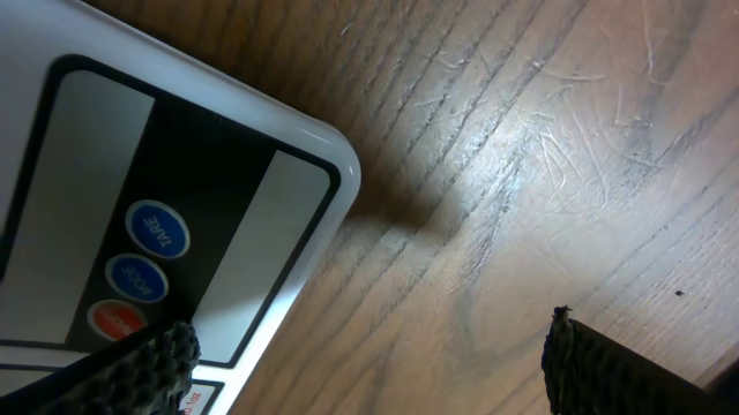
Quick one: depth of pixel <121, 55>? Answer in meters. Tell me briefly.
From where the picture was taken, pixel <121, 55> is about 0.063 meters away.

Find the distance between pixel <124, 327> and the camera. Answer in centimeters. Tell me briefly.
The depth of pixel <124, 327> is 8.9 centimeters.

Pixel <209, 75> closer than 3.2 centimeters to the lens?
no

